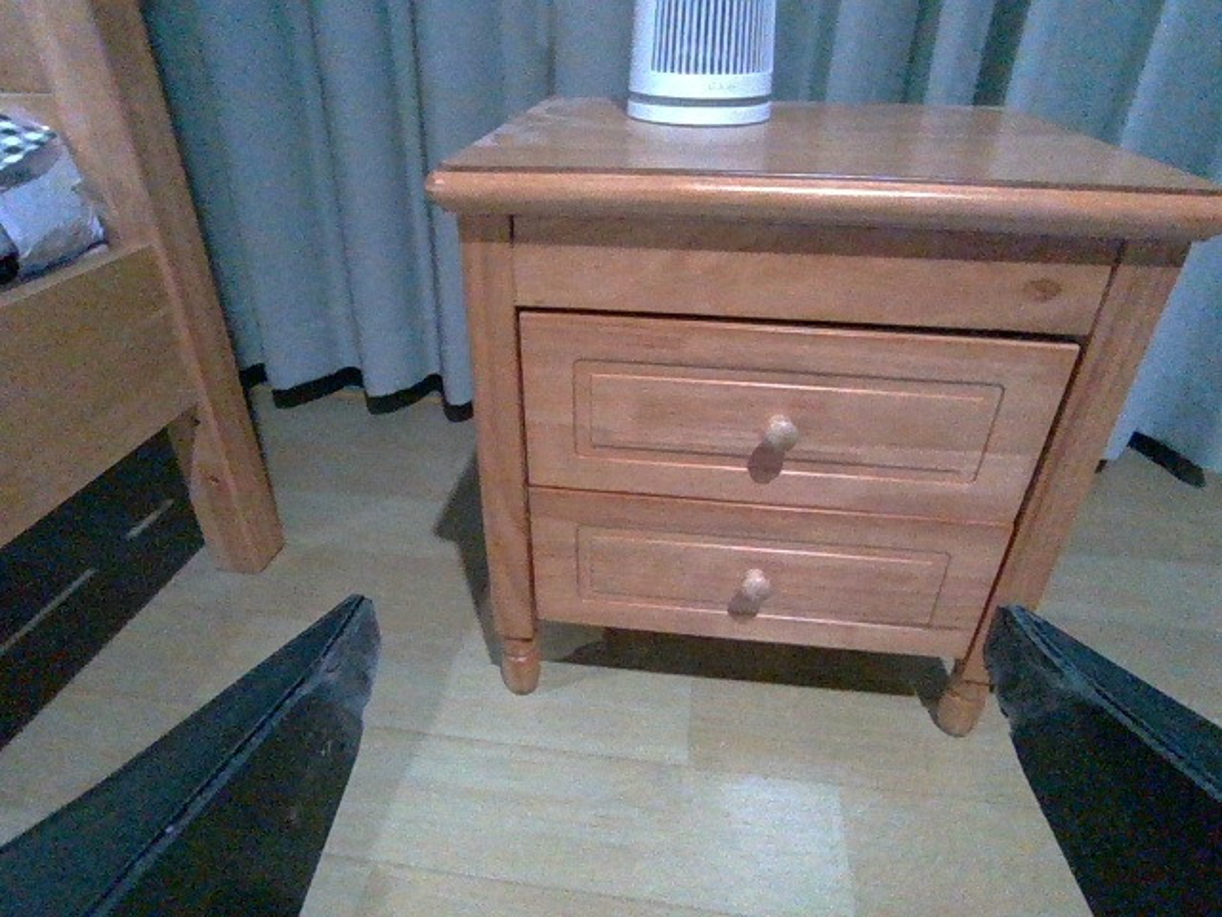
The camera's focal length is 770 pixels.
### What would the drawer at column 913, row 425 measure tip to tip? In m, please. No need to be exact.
approx. 0.36 metres

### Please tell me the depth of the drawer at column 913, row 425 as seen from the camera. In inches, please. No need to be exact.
approx. 20 inches

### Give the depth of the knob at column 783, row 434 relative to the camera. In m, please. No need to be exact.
approx. 0.52 metres

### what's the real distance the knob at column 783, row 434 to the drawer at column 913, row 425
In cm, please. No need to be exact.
approx. 9 centimetres

